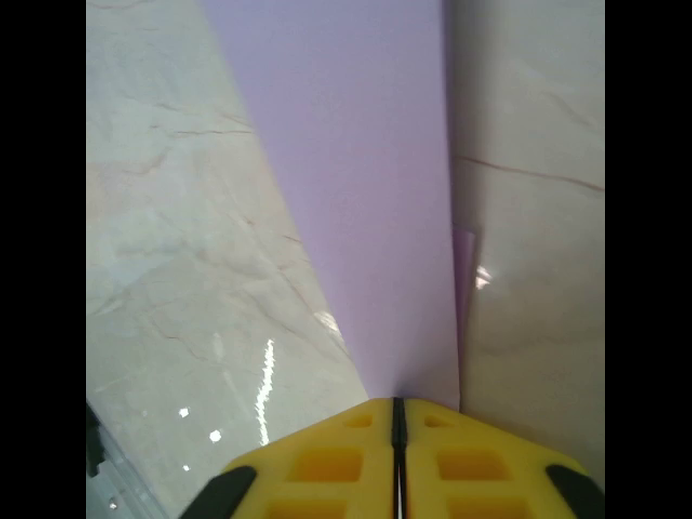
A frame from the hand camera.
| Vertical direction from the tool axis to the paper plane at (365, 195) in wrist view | up |
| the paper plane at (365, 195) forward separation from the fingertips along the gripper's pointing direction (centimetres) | 1 |
